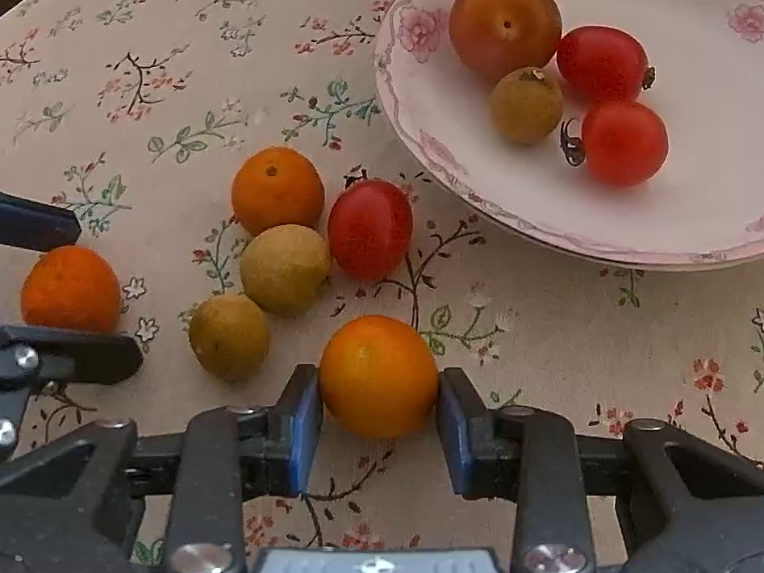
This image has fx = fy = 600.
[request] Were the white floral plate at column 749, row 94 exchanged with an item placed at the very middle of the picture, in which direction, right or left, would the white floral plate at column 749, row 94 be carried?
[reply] left
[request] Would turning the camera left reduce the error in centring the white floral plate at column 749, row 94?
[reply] no
